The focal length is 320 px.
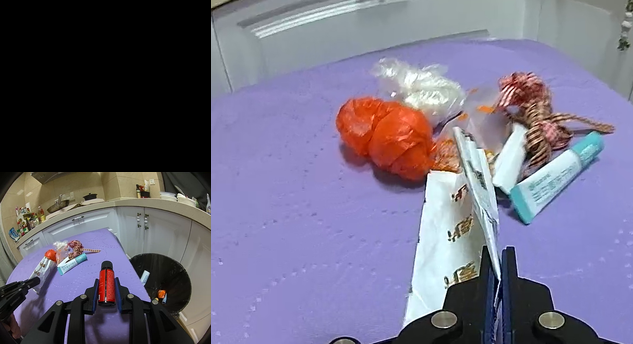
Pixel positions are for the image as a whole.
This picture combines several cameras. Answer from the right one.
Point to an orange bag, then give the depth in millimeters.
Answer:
[387,138], 198 millimeters

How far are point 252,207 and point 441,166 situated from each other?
0.480 ft

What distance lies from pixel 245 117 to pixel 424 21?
548mm

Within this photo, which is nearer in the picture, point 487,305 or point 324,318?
point 487,305

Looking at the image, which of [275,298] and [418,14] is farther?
[418,14]

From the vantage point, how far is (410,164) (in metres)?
0.199

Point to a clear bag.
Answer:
[418,84]

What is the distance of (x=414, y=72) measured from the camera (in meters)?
0.262

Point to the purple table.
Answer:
(238, 238)

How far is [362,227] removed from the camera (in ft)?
0.640

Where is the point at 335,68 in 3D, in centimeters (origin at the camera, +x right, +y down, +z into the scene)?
(-11.8, -13.3, 39.9)

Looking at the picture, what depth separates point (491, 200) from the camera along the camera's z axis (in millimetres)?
132

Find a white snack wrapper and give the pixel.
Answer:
(455, 227)

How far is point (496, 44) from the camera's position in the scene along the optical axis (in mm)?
409

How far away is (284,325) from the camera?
149 millimetres

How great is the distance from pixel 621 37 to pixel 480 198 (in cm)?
62.8

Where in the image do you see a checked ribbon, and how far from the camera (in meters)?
[541,118], 0.220 meters

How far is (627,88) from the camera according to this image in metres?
0.596

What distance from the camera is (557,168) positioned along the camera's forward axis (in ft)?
0.622

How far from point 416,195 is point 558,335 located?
15.0cm

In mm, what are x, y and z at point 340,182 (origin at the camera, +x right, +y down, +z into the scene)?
(-60, 7, 230)

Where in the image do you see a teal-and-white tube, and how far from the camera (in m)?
(556, 178), 0.188 m

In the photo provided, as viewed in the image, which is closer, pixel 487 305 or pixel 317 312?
pixel 487 305
